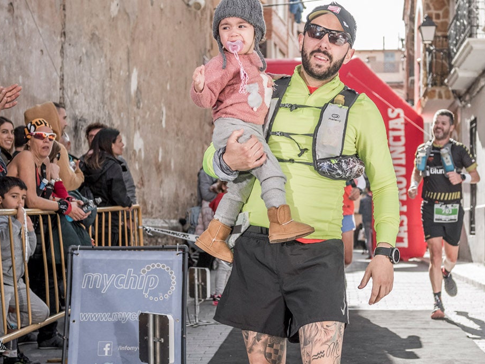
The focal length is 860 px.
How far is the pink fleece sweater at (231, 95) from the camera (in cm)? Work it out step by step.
Opposite edges: (190, 91), (271, 91)
Physical size ~ 33.2 cm
Apparent size = 271 - 190 = 81 px
Depth = focal length * physical size / apparent size = 860 * 33.2 / 81 = 352.5 cm
